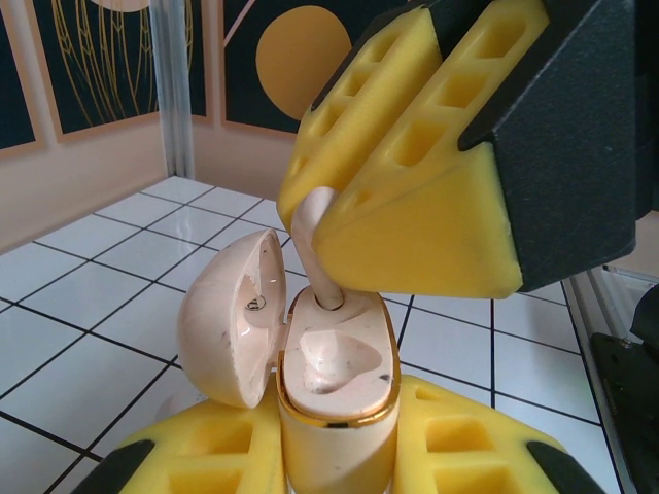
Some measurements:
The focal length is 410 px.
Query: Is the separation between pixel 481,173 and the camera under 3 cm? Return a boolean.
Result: false
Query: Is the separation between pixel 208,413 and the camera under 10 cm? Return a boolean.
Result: true
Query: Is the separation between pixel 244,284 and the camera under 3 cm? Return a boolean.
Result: false
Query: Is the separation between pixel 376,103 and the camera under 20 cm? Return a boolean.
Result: true
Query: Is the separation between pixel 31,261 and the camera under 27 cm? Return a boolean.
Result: false
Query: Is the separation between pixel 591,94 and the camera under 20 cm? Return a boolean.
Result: true
